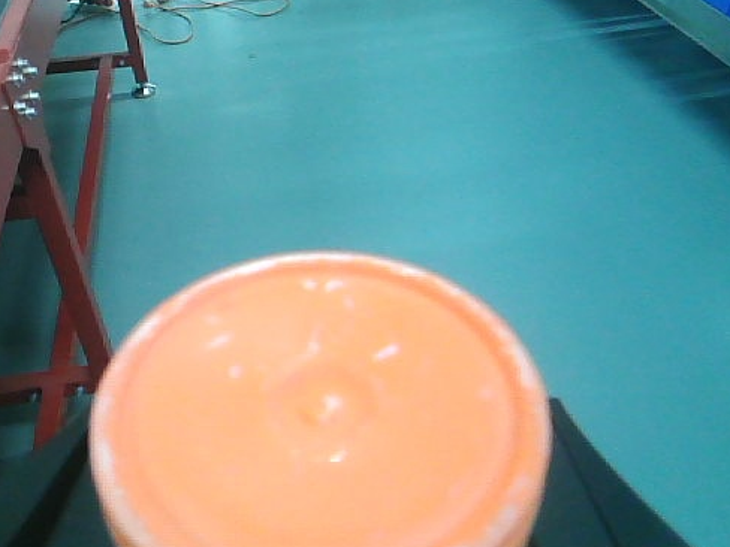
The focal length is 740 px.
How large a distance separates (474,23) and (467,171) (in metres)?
0.890

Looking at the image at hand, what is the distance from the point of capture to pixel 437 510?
82mm

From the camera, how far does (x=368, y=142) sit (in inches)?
81.58

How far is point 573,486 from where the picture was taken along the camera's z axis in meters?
0.094

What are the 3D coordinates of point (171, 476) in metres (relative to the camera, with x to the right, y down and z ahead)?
(-0.022, 0.023, 0.083)

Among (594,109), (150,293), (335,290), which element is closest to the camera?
(335,290)

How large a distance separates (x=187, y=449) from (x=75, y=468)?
2.2 centimetres

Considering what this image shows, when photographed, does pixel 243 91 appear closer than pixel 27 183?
No

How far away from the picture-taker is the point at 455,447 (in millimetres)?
87

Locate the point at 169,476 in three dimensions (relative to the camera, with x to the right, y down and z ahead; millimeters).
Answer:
(-22, 23, 83)

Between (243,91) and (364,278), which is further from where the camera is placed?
(243,91)

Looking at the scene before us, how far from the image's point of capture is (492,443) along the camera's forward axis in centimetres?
8.7

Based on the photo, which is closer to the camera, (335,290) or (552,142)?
(335,290)

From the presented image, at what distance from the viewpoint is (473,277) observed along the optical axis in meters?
1.684

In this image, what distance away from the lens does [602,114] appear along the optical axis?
2.185 m

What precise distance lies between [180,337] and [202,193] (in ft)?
6.100

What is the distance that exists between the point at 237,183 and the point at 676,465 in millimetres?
1195

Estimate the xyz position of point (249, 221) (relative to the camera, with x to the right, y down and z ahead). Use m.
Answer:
(-0.287, -0.128, 1.817)

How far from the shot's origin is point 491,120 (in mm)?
2154

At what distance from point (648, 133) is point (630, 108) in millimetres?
132

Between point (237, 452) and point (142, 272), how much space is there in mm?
1673

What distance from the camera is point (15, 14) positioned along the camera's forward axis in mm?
975

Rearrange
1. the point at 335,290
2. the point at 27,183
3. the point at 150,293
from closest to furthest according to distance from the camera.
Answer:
the point at 335,290, the point at 27,183, the point at 150,293
